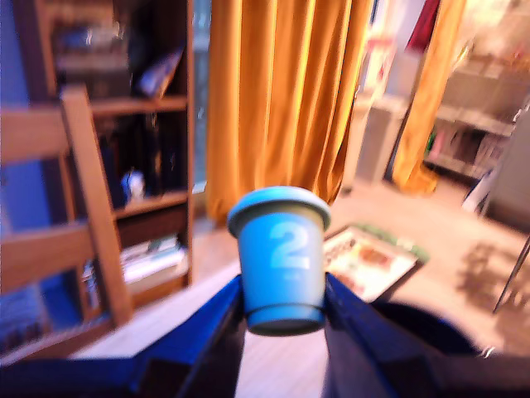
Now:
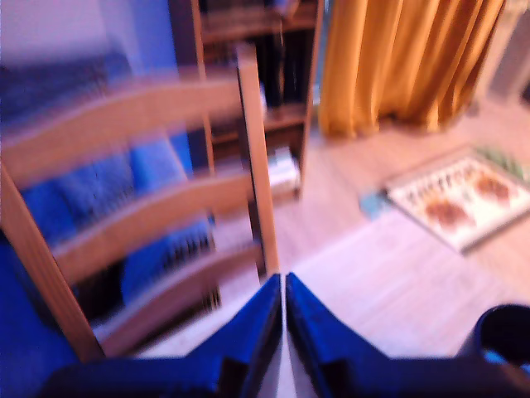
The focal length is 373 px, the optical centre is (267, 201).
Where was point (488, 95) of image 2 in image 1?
[355, 179]
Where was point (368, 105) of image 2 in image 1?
[252, 188]
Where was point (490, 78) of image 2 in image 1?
[355, 163]
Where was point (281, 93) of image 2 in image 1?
[157, 173]
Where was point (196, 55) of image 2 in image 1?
hidden
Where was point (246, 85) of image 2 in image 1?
[73, 118]
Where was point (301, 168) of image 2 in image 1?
[187, 251]
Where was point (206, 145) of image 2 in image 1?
hidden
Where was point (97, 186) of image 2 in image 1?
out of view
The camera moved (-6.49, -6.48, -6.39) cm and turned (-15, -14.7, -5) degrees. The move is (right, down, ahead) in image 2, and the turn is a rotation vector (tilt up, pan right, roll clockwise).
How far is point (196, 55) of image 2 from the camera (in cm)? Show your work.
Match in image 1: hidden, so can't triangulate
Estimated depth ≈ 102.2 cm
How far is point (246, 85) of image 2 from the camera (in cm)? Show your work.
Match in image 1: (73, 118)
Lens distortion: small
Without the rotation = (73, 118) rotated by (15, 14.7, 5) degrees = (182, 7)
Disparity in y = 7 - 85 = -78 px
Pixels from centre = 7 - 201 = -194 px
Depth = (focal length × move down - pixels from centre × move ahead) / disparity = (373 × (-6.48) - (-194) × (-6.39)) / (-78) = (-2417.04 - 1239.66) / (-78) = -3656.7 / (-78) = 46.9 cm
